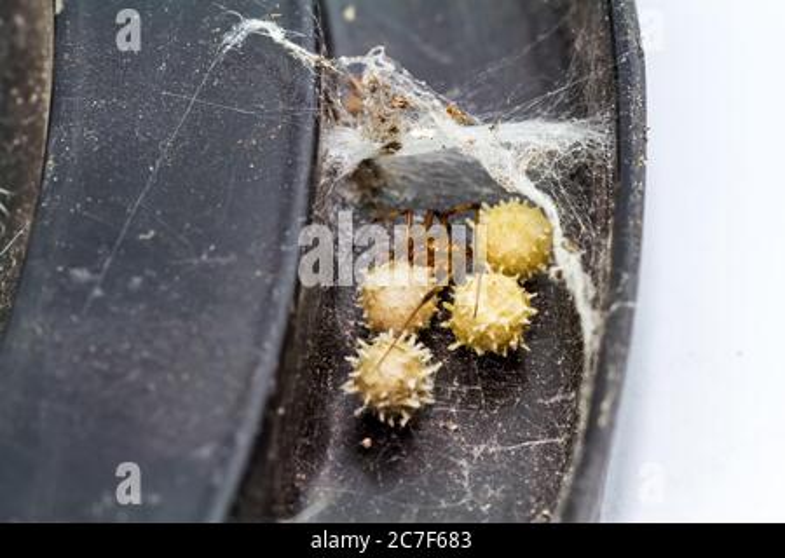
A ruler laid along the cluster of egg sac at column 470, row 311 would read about 0.029m.
